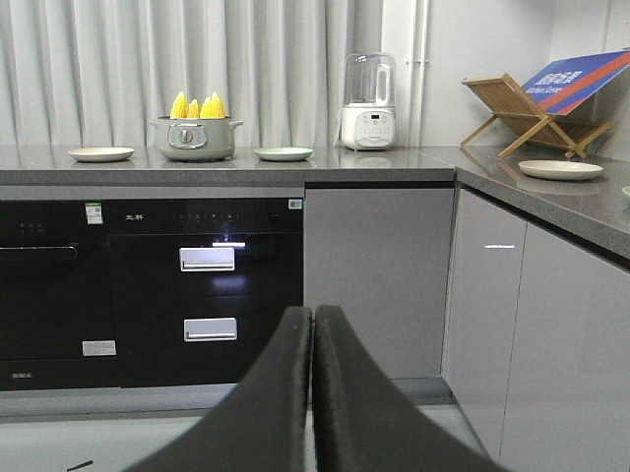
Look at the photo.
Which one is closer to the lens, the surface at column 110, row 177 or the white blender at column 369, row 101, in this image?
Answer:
The nearer one is the surface at column 110, row 177.
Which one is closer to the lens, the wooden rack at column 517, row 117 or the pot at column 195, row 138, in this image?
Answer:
The nearer one is the pot.
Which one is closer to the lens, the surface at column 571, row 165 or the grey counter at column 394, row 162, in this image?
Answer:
The nearer one is the surface at column 571, row 165.
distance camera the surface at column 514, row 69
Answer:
201.0cm or so.
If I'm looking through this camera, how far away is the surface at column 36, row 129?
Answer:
I'd estimate 196.5cm.
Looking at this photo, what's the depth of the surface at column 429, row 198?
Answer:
I'd say 147.7cm.
